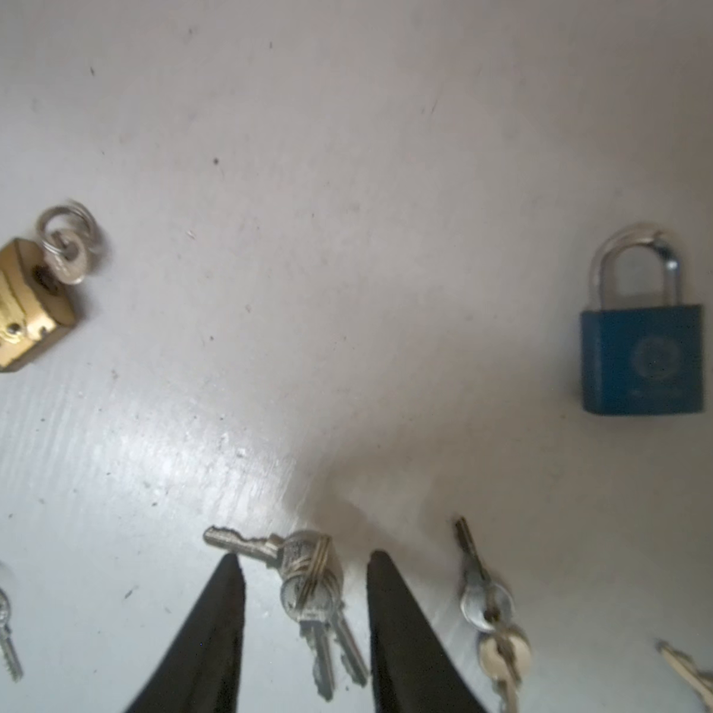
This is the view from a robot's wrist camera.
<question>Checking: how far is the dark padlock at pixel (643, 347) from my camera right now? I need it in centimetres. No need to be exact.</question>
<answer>10 centimetres.</answer>
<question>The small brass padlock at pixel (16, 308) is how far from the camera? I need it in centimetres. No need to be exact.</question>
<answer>12 centimetres.</answer>
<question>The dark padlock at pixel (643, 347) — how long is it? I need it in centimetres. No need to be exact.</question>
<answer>5 centimetres.</answer>
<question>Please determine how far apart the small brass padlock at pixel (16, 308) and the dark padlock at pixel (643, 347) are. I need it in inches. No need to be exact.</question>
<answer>7 inches.</answer>
